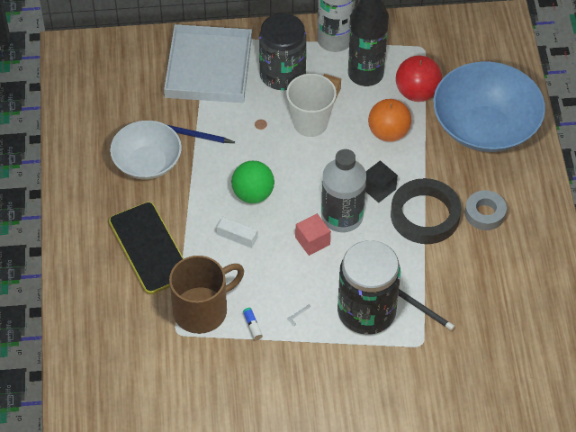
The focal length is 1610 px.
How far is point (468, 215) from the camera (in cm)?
248.2
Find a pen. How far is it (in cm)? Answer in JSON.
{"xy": [202, 135], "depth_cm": 257.5}
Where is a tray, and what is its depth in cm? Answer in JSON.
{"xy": [208, 63], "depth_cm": 266.8}
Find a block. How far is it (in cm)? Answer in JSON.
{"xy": [237, 232], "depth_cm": 245.1}
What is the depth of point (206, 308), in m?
2.32
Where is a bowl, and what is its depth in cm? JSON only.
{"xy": [489, 106], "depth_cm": 261.8}
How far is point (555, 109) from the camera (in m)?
3.66
